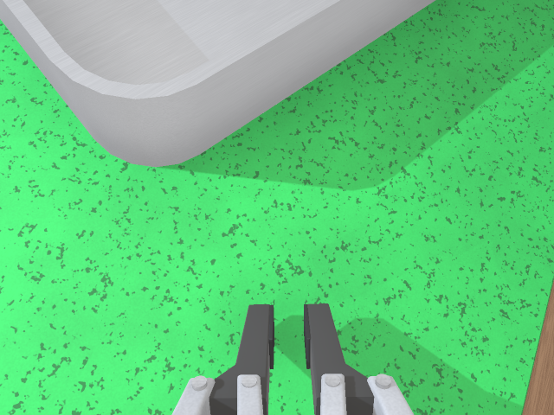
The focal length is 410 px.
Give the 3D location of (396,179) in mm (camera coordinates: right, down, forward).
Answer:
(60, -14, 207)

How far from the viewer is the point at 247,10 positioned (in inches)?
8.74

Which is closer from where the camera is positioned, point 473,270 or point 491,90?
point 473,270

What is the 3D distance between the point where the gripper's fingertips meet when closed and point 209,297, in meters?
0.035

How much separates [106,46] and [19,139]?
60mm

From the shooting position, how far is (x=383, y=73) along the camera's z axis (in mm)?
227

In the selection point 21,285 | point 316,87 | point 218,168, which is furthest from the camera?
point 316,87

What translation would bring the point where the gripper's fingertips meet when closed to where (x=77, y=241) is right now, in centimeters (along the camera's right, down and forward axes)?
(-8.9, -3.1, 0.7)

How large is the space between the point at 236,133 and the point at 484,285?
0.139 metres

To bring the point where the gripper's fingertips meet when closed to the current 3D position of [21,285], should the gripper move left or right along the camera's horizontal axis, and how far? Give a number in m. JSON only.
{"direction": "left", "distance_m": 0.107}

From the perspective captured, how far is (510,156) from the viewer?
22.3 centimetres

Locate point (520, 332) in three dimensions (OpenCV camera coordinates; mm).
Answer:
(113, 58, 192)

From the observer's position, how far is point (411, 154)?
21.3cm

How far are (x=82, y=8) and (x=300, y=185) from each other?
0.141 m

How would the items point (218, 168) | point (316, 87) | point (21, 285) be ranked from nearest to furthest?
point (21, 285) < point (218, 168) < point (316, 87)

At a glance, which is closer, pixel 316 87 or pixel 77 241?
pixel 77 241

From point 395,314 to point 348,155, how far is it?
0.079 m

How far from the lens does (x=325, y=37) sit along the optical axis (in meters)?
0.185

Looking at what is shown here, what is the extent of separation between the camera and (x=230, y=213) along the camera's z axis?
7.42 inches

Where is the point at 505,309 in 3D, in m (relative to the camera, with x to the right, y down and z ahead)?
(0.108, 0.048, 0.195)

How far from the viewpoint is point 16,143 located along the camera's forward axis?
183 mm

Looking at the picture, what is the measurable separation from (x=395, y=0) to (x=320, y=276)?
0.141m

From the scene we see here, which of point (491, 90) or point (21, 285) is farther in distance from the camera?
point (491, 90)

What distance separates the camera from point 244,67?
15.6 cm

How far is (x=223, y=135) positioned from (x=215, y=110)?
2.8 centimetres

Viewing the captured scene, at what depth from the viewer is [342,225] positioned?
0.195 metres
